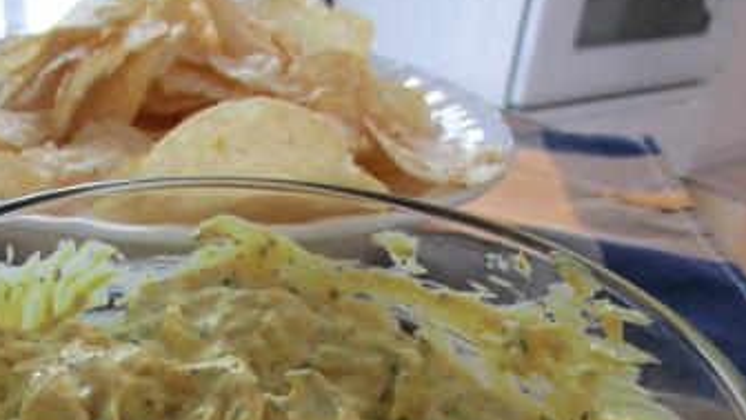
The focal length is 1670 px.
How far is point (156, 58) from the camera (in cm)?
59.5
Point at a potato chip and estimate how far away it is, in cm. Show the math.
Pixel: (101, 72)
Opposite edges: (52, 121), (152, 18)
Apparent size = sqrt((152 - 52)^2 + (121 - 18)^2) = 144 px
Real size: about 5.1 cm
Distance = focal length * real size / apparent size = 1670 * 5.1 / 144 = 59.1 cm
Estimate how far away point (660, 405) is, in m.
0.437
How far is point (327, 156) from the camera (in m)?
0.531
